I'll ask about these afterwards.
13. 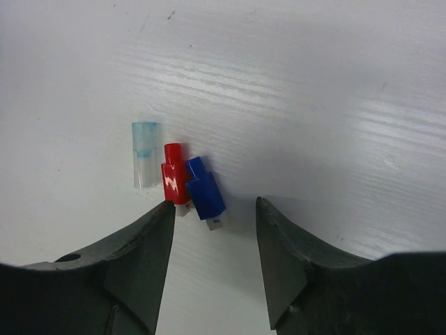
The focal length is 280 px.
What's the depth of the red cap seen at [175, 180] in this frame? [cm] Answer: 15.3 centimeters
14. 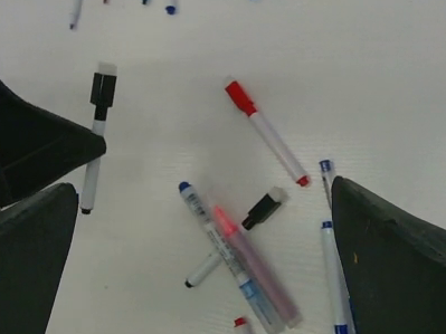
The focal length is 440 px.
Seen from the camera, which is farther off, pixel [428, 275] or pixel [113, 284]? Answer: pixel [113, 284]
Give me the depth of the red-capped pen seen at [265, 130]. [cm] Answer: 35.5 centimeters
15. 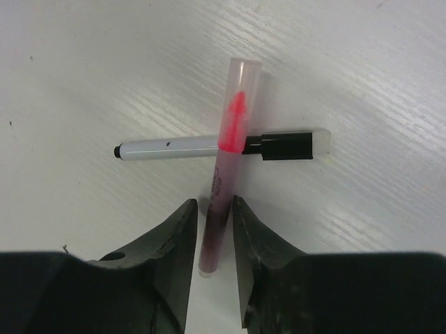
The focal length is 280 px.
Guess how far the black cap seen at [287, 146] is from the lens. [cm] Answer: 12.2 centimeters
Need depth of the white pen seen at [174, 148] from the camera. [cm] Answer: 14.5 centimeters
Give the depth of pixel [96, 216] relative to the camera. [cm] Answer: 17.3 centimeters
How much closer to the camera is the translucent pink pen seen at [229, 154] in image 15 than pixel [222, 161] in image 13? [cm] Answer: 2.4 centimeters
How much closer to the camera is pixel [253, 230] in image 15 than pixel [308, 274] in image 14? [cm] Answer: 23.5 centimeters
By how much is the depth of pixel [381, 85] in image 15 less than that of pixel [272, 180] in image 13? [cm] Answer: 2.7 centimeters
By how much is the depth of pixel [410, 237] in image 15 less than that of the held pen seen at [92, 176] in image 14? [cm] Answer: 18.8 centimeters
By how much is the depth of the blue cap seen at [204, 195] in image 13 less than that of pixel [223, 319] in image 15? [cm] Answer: 2.3 centimeters
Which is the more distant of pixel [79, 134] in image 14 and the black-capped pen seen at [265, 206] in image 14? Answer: the black-capped pen seen at [265, 206] in image 14
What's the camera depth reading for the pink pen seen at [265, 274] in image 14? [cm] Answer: 33.5 centimeters
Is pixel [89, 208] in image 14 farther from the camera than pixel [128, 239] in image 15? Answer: yes
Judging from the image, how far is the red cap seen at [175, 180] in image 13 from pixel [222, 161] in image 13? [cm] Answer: 2.8 centimeters
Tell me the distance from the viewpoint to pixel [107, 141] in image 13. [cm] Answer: 17.6 centimeters
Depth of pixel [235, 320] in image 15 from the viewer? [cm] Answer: 16.9 centimeters
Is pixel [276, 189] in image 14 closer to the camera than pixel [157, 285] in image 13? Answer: no
